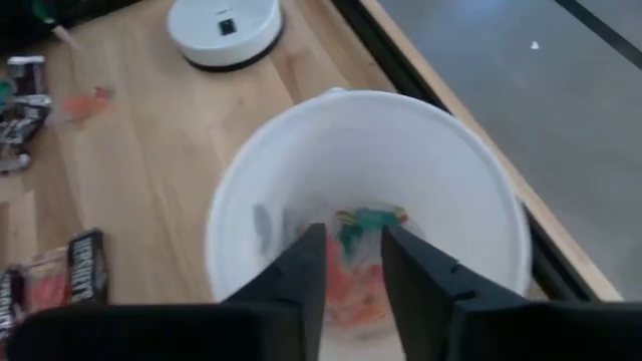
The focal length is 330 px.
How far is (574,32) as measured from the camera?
1.420 m

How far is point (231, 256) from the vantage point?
16.7 cm

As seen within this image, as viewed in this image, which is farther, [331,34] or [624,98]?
[624,98]

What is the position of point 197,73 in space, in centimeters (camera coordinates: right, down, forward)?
(-14.2, -11.9, 35.7)

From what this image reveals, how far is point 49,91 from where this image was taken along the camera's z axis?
1.214 ft

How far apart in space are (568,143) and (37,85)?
1.496 m

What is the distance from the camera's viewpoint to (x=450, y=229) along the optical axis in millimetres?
195

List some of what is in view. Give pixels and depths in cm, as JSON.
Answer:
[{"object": "white basket", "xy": [441, 170], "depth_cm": 18.7}]

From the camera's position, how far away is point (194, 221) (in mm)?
285

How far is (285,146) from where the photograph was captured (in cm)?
19.2

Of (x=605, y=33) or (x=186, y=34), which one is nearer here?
(x=186, y=34)

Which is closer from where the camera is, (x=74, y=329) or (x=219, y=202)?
(x=74, y=329)

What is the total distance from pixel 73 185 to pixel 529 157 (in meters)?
1.343

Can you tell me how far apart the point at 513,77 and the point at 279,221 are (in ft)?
4.822

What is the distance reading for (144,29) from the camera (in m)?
0.397

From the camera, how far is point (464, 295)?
0.060 m

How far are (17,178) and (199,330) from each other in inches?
16.26

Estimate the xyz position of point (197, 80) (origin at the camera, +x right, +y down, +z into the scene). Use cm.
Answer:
(-14.0, -11.0, 35.3)
